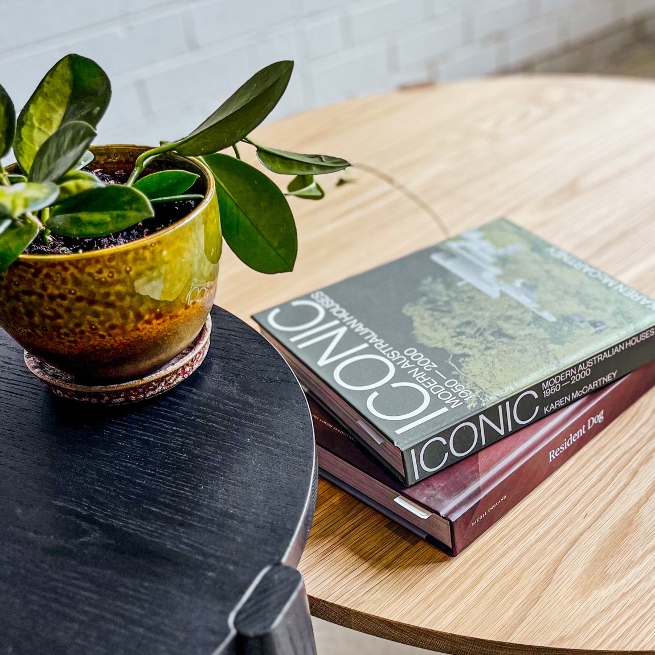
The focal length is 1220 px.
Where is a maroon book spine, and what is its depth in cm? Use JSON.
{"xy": [485, 468], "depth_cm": 86.6}
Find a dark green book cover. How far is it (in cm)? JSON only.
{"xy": [465, 344], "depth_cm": 92.3}
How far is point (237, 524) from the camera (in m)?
0.735
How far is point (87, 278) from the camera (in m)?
0.731
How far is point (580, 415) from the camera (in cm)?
92.9
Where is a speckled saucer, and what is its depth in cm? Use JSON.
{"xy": [127, 387], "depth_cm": 80.8}
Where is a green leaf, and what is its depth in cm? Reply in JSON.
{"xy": [238, 111], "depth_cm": 76.3}
